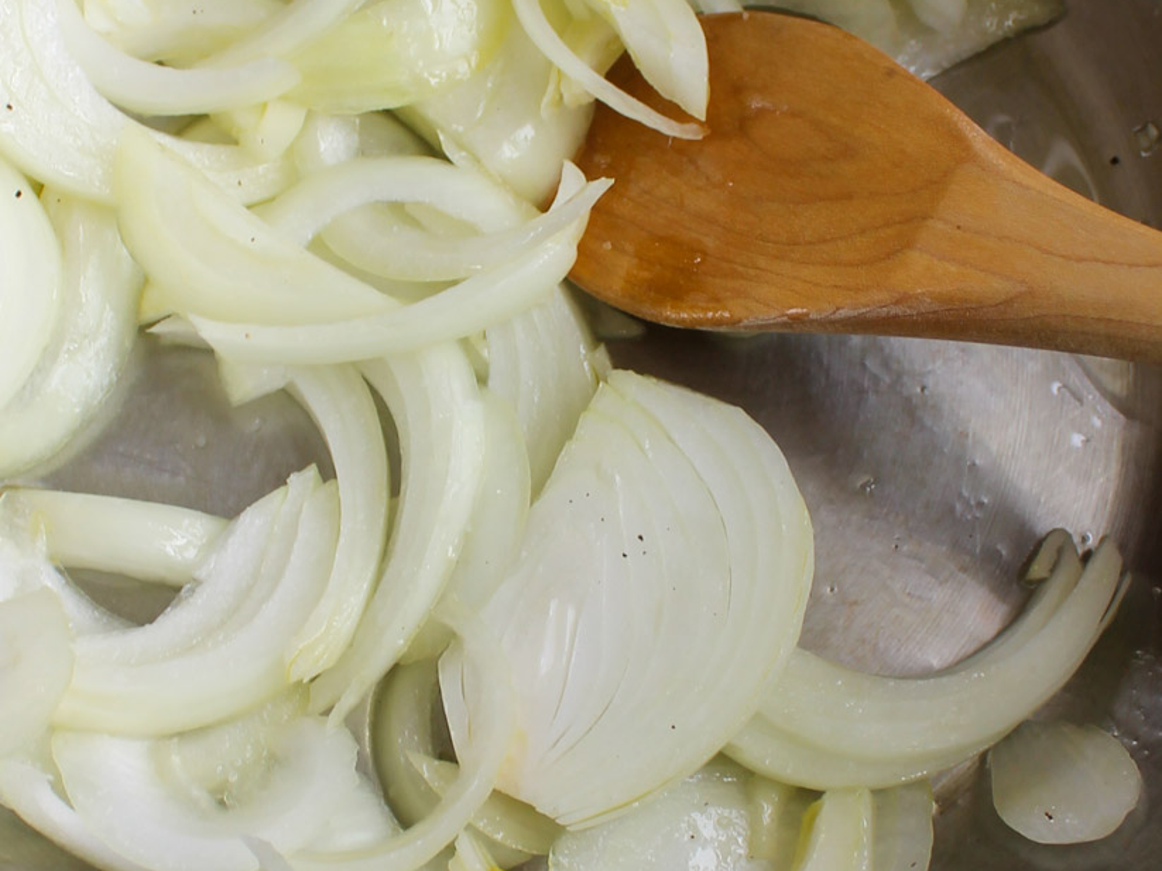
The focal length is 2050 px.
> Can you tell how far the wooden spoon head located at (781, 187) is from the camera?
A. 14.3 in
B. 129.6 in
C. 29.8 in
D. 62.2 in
A
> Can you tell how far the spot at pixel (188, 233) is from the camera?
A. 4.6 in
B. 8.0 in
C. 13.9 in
C
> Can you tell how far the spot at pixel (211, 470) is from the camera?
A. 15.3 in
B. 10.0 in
A
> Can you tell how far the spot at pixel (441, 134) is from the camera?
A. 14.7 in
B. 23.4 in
A
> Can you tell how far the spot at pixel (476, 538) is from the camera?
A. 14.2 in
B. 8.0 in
A
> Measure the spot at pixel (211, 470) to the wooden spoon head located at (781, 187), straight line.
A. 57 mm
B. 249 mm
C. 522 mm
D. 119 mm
D
